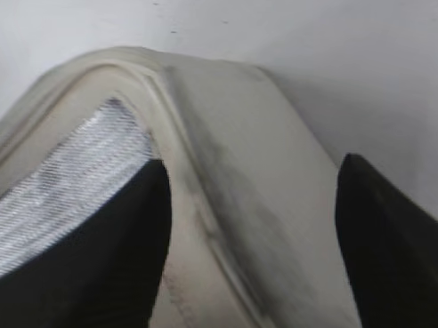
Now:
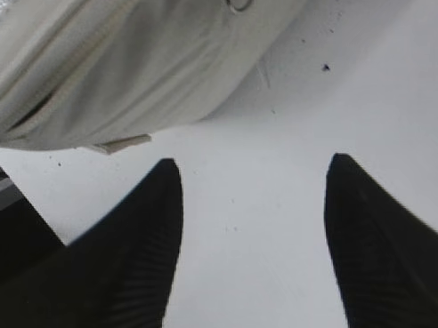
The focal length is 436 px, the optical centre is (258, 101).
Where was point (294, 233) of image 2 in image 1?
out of view
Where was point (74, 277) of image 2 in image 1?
on the gripper
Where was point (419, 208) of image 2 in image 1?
out of view
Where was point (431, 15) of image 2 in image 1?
out of view
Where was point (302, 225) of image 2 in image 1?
out of view
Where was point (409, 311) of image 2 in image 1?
on the gripper
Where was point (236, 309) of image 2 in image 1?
out of view
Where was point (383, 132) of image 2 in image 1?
out of view
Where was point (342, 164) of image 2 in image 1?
on the gripper
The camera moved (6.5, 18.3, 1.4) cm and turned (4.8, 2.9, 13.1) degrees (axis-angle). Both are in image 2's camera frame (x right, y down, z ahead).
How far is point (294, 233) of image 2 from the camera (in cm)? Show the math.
In image 1: out of view, so can't triangulate
Depth by eye ≈ 24.6 cm
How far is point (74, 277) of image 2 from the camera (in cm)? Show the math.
In image 1: it moves with the camera, so can't triangulate
Depth by eye ≈ 6.9 cm
